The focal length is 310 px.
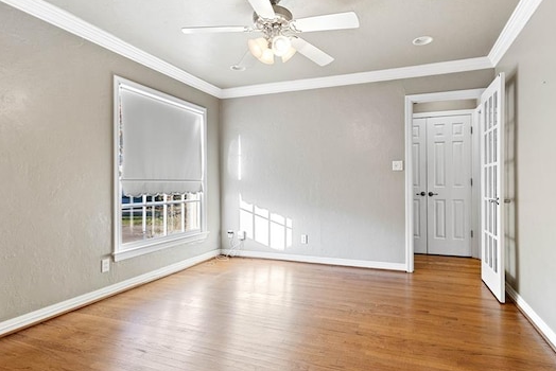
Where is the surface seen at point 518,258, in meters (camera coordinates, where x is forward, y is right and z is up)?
(2.66, 2.13, -0.65)

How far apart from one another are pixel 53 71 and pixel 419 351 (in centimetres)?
352

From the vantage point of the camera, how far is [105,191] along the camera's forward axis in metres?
3.16

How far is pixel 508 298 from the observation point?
2841 mm

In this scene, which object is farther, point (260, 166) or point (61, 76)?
point (260, 166)

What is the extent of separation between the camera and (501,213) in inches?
109

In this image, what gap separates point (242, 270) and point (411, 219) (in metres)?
2.21

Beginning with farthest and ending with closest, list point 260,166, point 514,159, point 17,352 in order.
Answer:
1. point 260,166
2. point 514,159
3. point 17,352

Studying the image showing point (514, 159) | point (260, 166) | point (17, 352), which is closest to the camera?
point (17, 352)

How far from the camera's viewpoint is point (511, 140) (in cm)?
283

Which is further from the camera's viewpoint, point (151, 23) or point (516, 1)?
point (151, 23)

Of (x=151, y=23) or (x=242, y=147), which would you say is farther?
(x=242, y=147)

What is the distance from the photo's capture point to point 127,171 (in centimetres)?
341

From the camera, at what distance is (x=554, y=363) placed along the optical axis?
70.9 inches

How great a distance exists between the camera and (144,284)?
356cm

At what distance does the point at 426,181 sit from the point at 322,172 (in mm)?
1837

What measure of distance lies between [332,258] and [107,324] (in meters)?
2.69

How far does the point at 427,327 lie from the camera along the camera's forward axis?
2334 mm

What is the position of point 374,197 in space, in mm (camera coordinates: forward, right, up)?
(4010, 1253, -160)

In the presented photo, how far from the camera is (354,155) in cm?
411

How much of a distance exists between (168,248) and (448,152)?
4263 millimetres

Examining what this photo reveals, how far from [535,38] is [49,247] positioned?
415 centimetres

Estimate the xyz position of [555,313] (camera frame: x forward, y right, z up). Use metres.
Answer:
(1.96, 1.82, -0.84)
